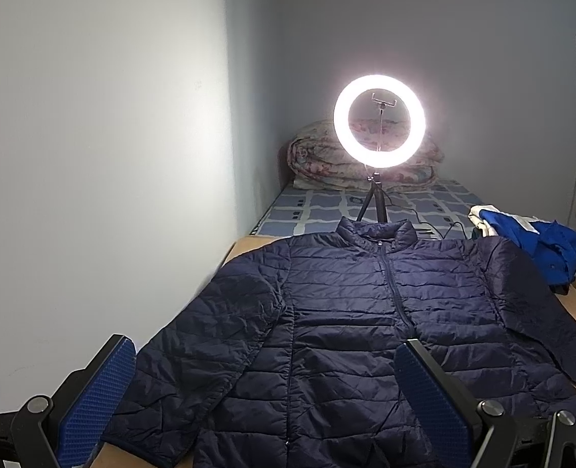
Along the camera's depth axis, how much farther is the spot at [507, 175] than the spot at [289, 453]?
approx. 1.425 m
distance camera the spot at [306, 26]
approx. 1.547 m
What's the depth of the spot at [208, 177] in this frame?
approx. 0.700 m
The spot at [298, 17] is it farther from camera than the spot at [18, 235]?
yes
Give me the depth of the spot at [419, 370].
approx. 0.087 m
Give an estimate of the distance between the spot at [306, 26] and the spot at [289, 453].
approx. 1.946 m
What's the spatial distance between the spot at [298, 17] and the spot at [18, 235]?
approx. 1.862 m
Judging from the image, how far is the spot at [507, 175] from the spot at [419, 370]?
approx. 2.241 m
